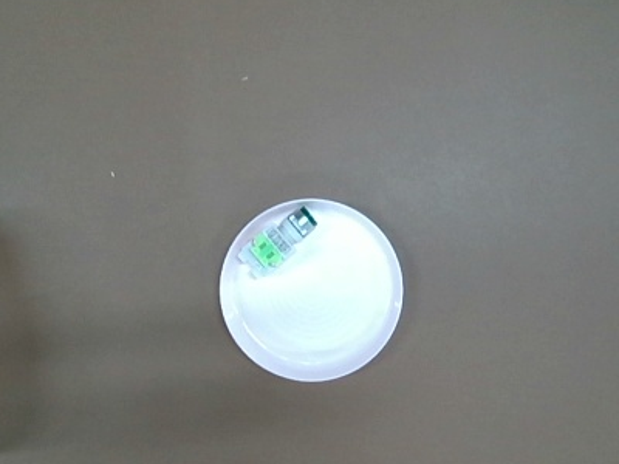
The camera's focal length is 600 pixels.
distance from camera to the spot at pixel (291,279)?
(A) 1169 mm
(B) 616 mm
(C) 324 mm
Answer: (B)
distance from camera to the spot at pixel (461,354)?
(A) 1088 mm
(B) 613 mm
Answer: (B)
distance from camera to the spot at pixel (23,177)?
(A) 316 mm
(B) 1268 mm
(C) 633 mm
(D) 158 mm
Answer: (C)
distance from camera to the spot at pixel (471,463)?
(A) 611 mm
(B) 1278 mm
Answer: (A)
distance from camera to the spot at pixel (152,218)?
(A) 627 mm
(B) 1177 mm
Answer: (A)
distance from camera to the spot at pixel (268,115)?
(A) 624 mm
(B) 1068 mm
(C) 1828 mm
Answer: (A)
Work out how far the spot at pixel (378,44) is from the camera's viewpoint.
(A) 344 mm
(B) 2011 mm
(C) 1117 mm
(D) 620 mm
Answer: (D)
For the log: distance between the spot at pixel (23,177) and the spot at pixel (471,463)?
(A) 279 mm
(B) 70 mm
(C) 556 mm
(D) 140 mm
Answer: (C)
